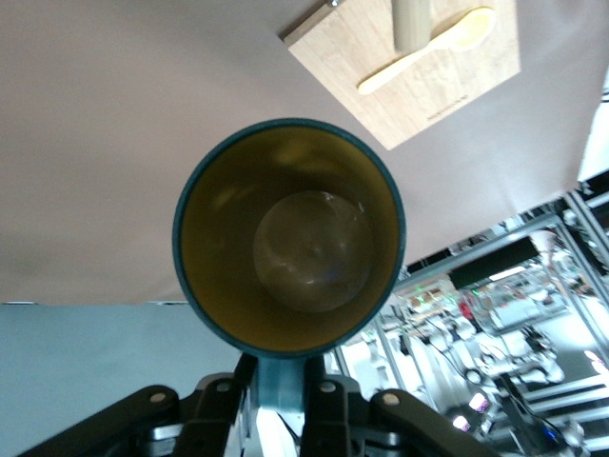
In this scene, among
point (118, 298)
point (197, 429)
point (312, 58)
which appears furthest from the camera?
point (118, 298)

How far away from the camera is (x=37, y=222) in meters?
0.562

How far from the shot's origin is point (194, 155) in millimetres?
541

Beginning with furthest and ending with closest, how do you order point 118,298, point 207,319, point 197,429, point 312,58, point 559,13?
point 118,298 > point 559,13 > point 312,58 > point 207,319 > point 197,429

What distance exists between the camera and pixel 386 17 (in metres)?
0.410

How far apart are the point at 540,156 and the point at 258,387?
3.605 ft

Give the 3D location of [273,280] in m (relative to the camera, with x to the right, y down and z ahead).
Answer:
(-0.016, 0.023, 0.176)

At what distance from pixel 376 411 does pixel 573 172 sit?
1.428 m

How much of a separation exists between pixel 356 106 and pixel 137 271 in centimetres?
61.1

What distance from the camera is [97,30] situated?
1.115 ft

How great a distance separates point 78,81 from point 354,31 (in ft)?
0.986

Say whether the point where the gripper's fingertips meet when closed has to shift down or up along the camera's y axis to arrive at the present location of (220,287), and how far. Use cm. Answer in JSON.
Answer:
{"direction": "up", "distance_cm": 4.1}

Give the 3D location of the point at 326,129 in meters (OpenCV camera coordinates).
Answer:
(0.006, -0.033, 0.120)

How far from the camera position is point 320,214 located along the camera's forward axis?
17.5 cm

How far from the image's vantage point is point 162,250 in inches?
30.76

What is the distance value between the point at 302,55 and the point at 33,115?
0.991 ft

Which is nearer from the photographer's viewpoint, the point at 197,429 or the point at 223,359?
the point at 197,429

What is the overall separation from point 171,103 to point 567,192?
152.6cm

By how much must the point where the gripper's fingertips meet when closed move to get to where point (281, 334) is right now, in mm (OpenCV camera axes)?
(1, -24, -27)

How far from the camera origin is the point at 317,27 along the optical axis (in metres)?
0.394

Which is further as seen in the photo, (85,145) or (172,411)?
(85,145)

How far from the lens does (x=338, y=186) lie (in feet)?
0.532

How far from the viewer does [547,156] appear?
1004mm

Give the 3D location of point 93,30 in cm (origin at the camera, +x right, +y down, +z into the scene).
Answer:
(-19.8, -18.7, 33.9)

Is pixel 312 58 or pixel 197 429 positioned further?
pixel 312 58

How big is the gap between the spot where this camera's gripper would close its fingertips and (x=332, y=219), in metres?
0.073

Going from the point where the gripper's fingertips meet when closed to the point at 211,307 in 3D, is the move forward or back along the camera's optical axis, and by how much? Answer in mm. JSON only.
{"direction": "back", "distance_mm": 36}
